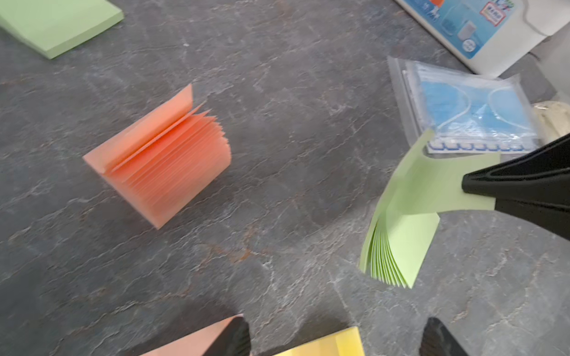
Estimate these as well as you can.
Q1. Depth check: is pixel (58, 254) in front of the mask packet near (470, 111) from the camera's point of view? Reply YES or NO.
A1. YES

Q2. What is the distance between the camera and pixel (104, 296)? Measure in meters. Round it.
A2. approx. 0.23 meters

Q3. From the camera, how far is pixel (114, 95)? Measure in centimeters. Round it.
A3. approx. 29 centimeters

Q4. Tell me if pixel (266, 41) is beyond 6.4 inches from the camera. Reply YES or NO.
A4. YES

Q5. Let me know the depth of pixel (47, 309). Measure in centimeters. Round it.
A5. approx. 23 centimeters

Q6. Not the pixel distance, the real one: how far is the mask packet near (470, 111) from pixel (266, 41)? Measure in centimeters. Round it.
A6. approx. 28 centimeters

